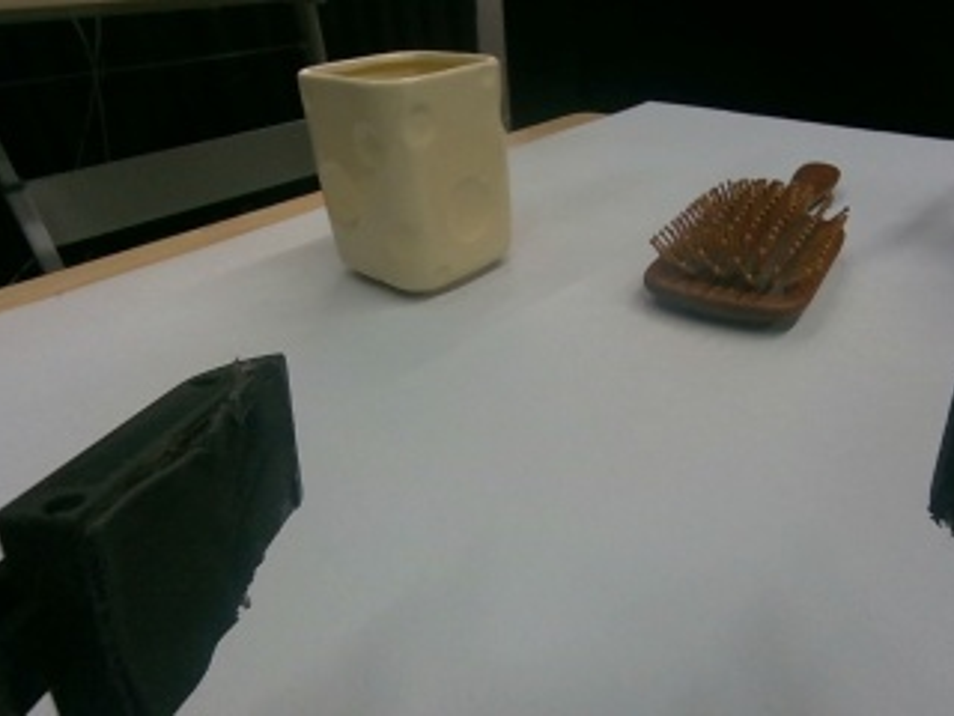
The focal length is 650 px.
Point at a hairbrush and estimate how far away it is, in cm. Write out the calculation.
Location: (749, 246)
Endpoints: (669, 222), (836, 253)
Span in pixels = √((836 − 669)² + (253 − 222)²) = 170 px
Real span ≈ 9.1 cm
Depth = focal length × real span ÷ span in pixels = 650 × 9.1 ÷ 170 = 34.8 cm
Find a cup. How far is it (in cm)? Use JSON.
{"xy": [403, 108], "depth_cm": 29.2}
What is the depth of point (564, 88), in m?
1.549
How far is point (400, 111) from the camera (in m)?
0.292
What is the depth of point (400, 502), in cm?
22.1
